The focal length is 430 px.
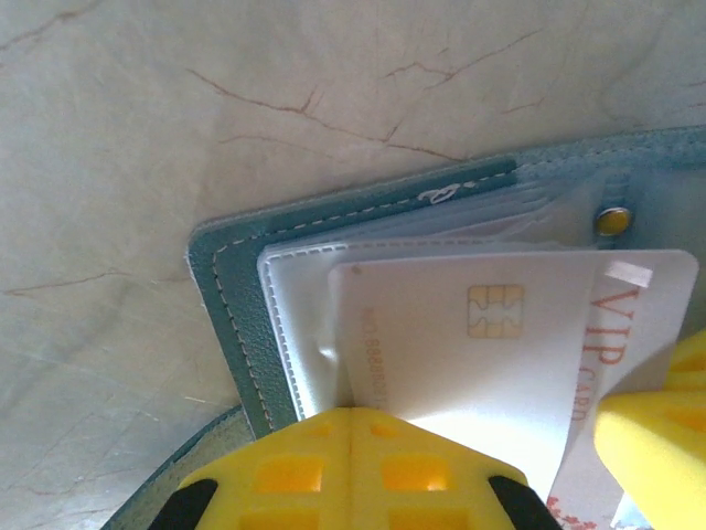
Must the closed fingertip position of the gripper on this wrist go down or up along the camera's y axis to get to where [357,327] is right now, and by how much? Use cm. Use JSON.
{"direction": "up", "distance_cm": 2.4}

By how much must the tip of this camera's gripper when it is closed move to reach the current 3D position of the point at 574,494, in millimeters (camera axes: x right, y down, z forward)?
(52, 17, 6)

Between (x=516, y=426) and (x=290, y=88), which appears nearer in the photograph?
(x=290, y=88)

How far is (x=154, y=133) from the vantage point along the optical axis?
0.060 metres

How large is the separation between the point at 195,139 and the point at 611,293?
72 mm

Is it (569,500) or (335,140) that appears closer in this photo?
(335,140)

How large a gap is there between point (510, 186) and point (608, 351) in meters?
0.035

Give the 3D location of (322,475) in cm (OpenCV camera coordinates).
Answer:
(-0.4, 3.2, 6.6)

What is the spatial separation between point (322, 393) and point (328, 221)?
0.035 metres

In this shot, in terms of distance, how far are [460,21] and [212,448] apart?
0.296ft

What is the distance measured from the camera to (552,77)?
0.243ft

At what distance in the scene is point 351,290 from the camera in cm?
7.3

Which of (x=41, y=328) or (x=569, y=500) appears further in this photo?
(x=569, y=500)

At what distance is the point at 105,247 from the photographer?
6.6cm

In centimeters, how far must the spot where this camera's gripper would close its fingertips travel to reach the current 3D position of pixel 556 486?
5.0

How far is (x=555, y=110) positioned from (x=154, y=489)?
104 millimetres

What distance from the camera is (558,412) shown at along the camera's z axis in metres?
0.086

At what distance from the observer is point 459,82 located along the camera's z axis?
0.228 ft

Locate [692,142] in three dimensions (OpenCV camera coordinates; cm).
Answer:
(6.0, -2.1, 7.5)

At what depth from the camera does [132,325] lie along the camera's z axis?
7.4 cm

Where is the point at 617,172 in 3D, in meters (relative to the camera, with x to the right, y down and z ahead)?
(0.047, -0.016, 0.075)

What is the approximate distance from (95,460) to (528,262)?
92 millimetres

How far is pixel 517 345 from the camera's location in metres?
0.079

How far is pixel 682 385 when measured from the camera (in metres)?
0.074

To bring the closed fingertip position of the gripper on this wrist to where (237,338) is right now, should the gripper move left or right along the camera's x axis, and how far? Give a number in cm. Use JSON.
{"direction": "left", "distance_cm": 2.0}
